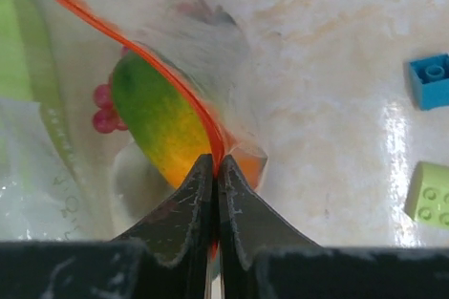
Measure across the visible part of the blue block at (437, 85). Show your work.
True span ≈ 4.1 cm
Edge pixels: (431, 57), (442, 105)
Span in the image = sqrt((442 - 431)^2 + (105 - 57)^2) = 49 px
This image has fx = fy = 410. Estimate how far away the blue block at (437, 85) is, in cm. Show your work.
Distance = focal length * true span / span in the image = 410 * 4.1 / 49 = 34.3 cm
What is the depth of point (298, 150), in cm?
36.8
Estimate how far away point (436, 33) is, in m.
0.349
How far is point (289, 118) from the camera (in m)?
0.370
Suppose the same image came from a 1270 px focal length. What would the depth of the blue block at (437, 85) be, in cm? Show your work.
Distance = focal length * true span / span in the image = 1270 * 4.1 / 49 = 106.3 cm
